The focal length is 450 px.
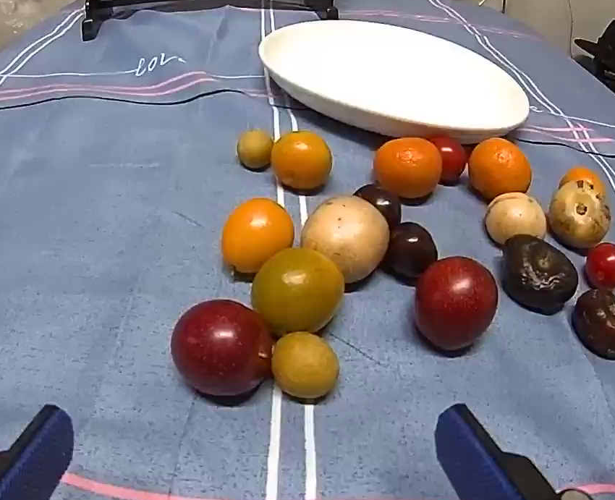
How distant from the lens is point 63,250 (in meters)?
0.22

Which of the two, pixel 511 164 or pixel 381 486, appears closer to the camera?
pixel 381 486

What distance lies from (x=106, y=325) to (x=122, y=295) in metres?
0.02

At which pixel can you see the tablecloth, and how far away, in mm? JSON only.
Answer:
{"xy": [36, 256], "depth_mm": 217}

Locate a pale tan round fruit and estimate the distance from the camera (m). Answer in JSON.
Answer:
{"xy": [345, 239], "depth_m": 0.210}

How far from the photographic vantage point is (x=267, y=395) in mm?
176

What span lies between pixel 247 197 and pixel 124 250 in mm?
82

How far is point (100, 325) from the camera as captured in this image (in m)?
0.19

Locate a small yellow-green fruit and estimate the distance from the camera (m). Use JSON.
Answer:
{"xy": [305, 365], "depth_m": 0.167}

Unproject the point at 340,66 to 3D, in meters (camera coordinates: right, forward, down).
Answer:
(0.037, 0.426, -0.187)

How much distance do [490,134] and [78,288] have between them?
299 mm

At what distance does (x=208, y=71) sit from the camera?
1.338 ft

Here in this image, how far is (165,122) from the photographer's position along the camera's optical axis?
32.8 centimetres

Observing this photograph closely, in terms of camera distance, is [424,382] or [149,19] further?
[149,19]

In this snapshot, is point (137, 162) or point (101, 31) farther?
point (101, 31)

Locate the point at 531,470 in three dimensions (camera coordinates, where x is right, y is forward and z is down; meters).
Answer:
(0.049, 0.077, 0.045)

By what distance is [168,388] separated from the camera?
172 mm

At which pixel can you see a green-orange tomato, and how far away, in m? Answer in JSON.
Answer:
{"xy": [298, 290], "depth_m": 0.183}

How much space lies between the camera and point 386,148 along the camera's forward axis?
27.5cm

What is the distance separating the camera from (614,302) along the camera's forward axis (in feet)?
0.69

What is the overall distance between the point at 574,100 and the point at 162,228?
1.639 feet

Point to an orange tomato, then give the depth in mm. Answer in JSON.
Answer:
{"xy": [257, 236], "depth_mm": 209}
